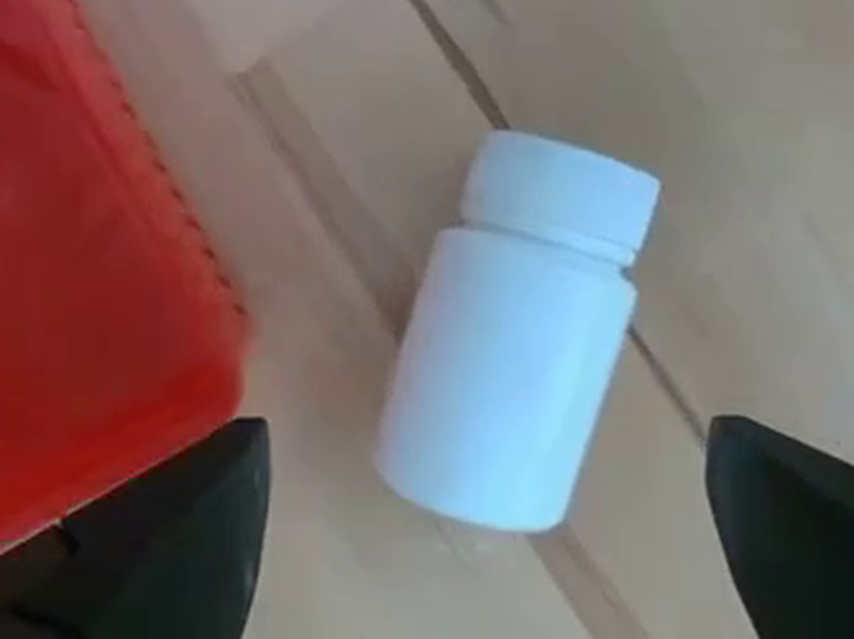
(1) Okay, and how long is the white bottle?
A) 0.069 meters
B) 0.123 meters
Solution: A) 0.069 meters
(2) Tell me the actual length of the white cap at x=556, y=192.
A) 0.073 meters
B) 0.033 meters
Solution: B) 0.033 meters
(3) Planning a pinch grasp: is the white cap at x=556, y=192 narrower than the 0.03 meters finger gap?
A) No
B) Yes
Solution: B) Yes
